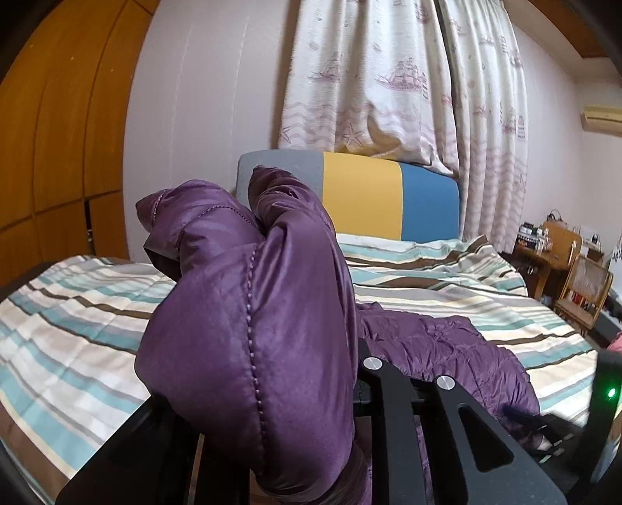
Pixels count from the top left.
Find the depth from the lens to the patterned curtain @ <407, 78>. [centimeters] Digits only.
89.6

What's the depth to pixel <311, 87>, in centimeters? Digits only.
101.9

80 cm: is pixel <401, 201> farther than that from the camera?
Yes.

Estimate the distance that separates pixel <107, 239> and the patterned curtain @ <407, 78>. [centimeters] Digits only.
196.7

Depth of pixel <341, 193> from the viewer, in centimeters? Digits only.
101.3

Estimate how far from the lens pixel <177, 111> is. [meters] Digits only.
1.088

